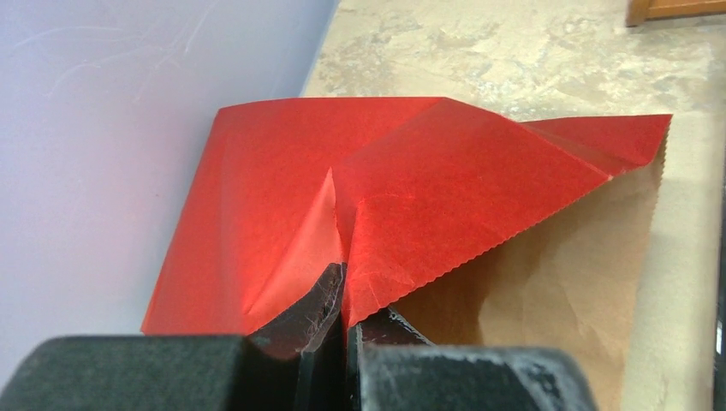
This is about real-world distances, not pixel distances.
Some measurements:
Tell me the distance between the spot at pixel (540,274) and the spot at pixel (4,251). approx. 38.0 centimeters
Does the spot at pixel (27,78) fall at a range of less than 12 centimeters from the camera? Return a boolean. false
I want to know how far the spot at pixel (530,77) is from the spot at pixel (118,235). approx. 40.3 centimeters
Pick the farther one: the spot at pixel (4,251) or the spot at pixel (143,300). the spot at pixel (143,300)
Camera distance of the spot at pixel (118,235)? approx. 34.1 centimeters
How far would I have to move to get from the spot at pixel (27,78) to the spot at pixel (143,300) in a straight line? approx. 21.9 centimeters
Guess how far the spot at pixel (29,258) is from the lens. approx. 28.8 centimeters
